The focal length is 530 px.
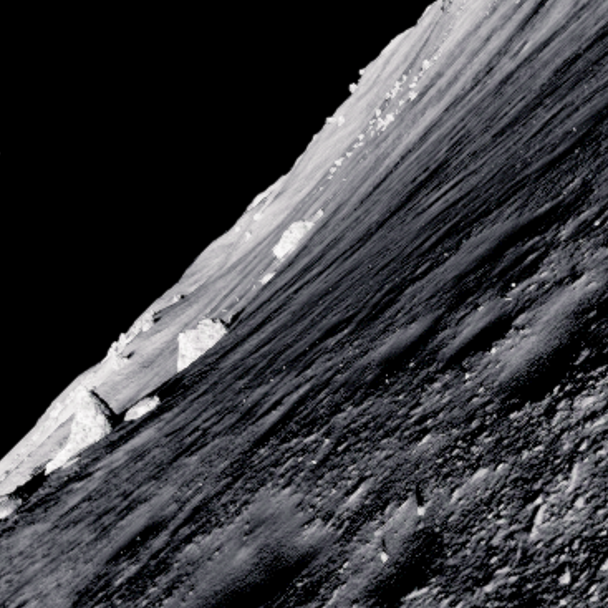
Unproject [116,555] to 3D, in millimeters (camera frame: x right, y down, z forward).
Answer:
(-2431, 3331, 6897)

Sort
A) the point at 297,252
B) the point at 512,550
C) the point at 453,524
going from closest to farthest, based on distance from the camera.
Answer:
the point at 512,550, the point at 453,524, the point at 297,252

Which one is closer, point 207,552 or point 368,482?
point 368,482

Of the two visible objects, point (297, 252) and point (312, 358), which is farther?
point (297, 252)

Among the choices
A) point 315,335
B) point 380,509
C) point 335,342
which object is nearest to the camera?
point 380,509

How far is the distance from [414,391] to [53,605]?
6.40 m

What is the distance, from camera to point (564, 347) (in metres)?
2.93

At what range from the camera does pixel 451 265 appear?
6.45m

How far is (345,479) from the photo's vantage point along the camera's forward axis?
3.65 metres

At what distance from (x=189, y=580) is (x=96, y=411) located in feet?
61.9

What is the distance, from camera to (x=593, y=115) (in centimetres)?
789

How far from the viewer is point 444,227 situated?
9.14 meters

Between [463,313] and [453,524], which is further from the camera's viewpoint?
[463,313]

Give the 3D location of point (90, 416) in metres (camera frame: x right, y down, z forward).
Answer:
(-8.36, 4.57, 21.38)

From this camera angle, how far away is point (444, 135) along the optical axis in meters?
34.6

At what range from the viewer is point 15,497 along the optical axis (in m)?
18.9

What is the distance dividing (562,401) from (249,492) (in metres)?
3.35

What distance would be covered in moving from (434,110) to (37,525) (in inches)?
2206

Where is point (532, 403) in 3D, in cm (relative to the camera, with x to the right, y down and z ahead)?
(122, 54, 270)

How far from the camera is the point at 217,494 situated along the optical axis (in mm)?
5778

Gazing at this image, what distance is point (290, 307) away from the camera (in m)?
19.4

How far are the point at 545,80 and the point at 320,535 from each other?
60.8 ft

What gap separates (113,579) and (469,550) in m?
5.35
